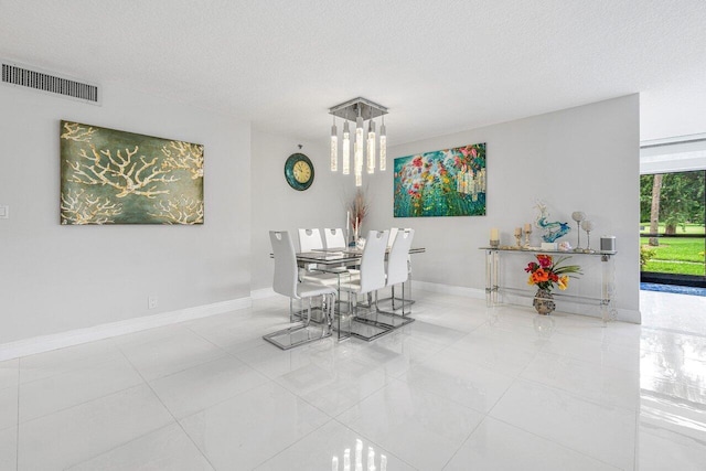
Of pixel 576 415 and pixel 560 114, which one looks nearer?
pixel 576 415

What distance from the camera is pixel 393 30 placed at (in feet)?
7.52

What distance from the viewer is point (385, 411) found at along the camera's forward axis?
6.03 ft

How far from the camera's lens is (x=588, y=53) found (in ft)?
8.55

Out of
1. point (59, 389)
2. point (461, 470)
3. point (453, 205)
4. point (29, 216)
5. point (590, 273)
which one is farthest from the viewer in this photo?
point (453, 205)

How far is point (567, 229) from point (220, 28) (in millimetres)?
4150

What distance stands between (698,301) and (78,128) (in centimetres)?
785

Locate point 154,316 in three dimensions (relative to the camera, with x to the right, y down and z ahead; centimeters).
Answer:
(-214, 87, 345)

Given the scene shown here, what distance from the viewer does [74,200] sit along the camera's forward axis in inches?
115

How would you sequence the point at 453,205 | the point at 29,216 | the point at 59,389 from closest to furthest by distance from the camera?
the point at 59,389 < the point at 29,216 < the point at 453,205

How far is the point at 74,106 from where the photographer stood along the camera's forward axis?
9.72ft

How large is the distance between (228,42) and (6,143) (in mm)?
2055

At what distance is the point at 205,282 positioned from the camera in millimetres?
3873

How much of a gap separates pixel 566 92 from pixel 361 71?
225 centimetres

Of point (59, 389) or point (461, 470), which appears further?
point (59, 389)

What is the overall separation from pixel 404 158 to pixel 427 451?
473 centimetres

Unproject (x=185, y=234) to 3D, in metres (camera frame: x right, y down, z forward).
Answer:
(-1.94, -0.01, 3.71)

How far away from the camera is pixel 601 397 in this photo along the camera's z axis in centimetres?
198

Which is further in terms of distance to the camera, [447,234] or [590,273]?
[447,234]

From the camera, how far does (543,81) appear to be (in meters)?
3.12

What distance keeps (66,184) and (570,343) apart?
15.7ft

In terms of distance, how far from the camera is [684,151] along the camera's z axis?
17.3 feet

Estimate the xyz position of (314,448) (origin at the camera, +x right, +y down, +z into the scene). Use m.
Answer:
(-0.18, 1.03, 1.54)
